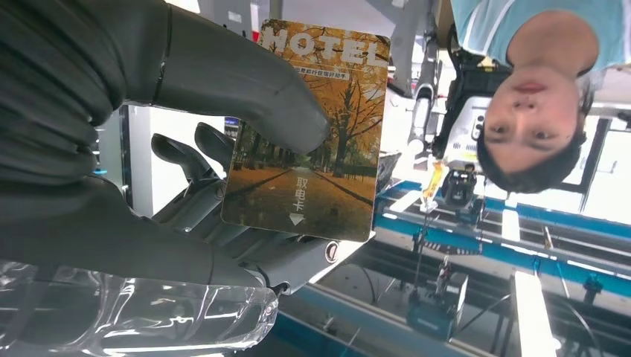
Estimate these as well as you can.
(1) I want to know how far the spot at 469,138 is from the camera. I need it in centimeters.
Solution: 168.1 centimeters
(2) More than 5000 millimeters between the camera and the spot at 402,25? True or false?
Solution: false
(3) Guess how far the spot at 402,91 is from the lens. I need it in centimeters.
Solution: 331.5 centimeters
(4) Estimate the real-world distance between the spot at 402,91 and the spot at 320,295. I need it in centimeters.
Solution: 218.3 centimeters
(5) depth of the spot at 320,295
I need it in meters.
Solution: 2.433 meters
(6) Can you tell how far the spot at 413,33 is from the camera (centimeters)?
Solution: 313.7 centimeters
